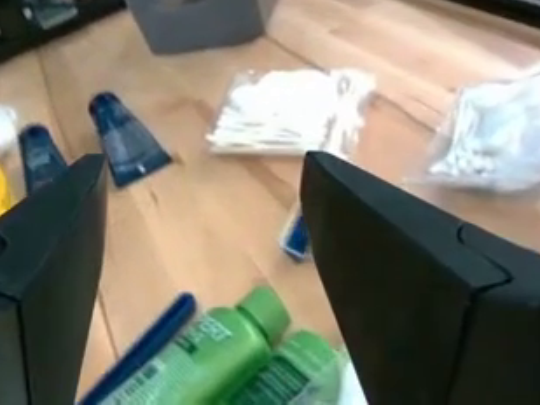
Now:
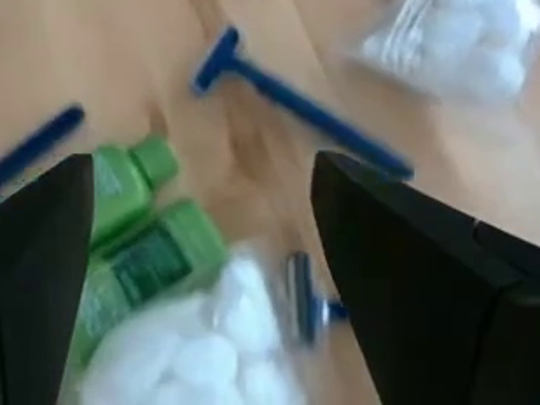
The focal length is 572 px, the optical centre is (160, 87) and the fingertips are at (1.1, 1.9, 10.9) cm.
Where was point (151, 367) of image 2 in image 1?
out of view
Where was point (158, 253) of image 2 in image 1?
[278, 380]
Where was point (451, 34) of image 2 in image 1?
[501, 124]
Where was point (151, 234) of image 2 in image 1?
[269, 366]
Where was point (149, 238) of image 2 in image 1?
[268, 369]
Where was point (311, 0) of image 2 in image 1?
[377, 160]
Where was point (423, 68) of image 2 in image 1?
[497, 166]
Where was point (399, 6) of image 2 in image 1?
[451, 132]
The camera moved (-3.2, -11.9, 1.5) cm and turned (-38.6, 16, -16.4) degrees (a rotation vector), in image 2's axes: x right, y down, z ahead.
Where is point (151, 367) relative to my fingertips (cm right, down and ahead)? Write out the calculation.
Match in image 1: out of view, so can't triangulate
Depth by eye ≈ 21.5 cm
Right of the camera = (x - centre x) · depth / focal length = (151 - 160) · 21.5 / 572 = -0.3 cm
Down from the camera = (y - centre y) · depth / focal length = (367 - 87) · 21.5 / 572 = 10.5 cm
Offset = (right, down, depth) - fingertips = (-0.3, 10.5, 21.5) - (1.1, 1.9, 10.9) = (-1.4, 8.6, 10.6) cm
Between the fingers? no
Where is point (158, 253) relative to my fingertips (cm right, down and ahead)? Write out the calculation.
Match in image 1: (278, 380)
Lens distortion: small
With the camera's turn undone = (278, 380) rotated by (38.6, -16, 16.4) degrees = (84, -31)
Disparity in y = -31 - 253 = -284 px
Pixels from centre = -31 - 87 = -118 px
Depth = (focal length · move down - pixels from centre · move ahead) / disparity = (572 · (-11.9) - (-118) · 1.5) / (-284) = (-6806.8 - (-177)) / (-284) = -6629.8 / (-284) = 23.3 cm
Right of the camera = (x - centre x) · depth / focal length = (158 - 160) · 23.3 / 572 = -0.1 cm
Down from the camera = (y - centre y) · depth / focal length = (253 - 87) · 23.3 / 572 = 6.8 cm
Offset = (right, down, depth) - fingertips = (-0.1, 6.8, 23.3) - (1.1, 1.9, 10.9) = (-1.2, 4.9, 12.4) cm
Between the fingers? no
